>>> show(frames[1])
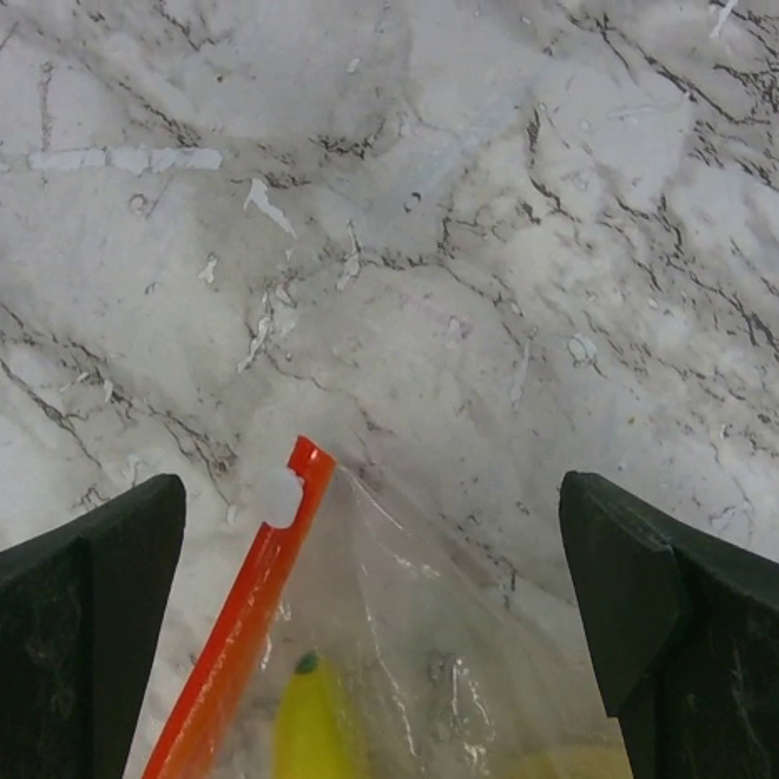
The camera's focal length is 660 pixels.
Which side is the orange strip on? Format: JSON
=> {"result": "left"}
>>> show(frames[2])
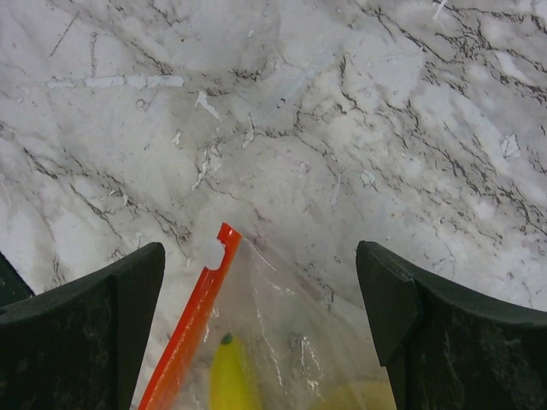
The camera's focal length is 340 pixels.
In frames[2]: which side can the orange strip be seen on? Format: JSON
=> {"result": "left"}
